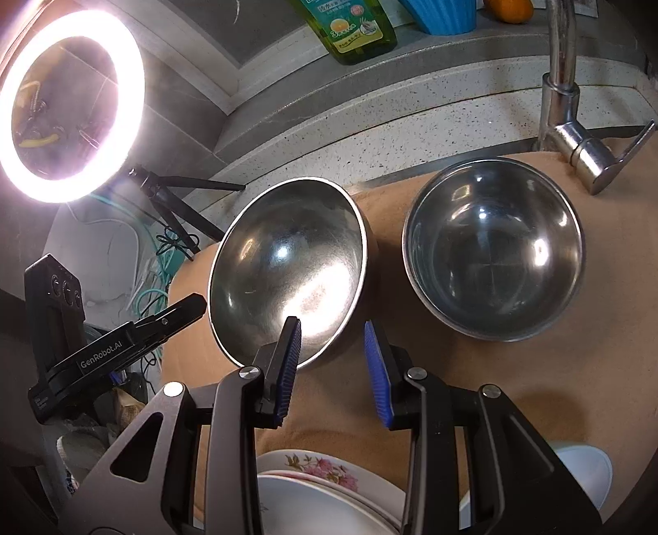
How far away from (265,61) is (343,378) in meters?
0.446

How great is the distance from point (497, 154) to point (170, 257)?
1.790 feet

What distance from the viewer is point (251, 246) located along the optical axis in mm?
208

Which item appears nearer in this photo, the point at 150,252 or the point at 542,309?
the point at 542,309

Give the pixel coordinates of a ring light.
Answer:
[66, 103]

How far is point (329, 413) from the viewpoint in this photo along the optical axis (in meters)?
0.177

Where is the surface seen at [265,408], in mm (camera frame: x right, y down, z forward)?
(-19, 45, 67)

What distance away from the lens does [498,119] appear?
0.211 metres

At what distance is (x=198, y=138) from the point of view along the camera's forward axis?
33.4 centimetres

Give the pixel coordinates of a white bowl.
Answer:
(584, 469)

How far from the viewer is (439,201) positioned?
14.0 centimetres

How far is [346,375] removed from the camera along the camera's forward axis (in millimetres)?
181

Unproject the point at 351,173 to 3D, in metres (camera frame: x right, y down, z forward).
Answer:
(0.030, -0.106, 0.298)

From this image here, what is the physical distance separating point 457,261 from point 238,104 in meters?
0.437

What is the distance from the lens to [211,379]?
261 mm

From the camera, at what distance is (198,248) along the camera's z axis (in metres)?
0.394

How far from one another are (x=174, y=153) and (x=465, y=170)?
1.371ft

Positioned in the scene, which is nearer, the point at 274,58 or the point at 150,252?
the point at 274,58

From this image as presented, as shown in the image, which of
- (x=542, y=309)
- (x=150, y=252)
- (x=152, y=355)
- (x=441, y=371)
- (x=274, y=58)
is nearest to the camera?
(x=542, y=309)

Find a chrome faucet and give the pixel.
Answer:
(564,107)
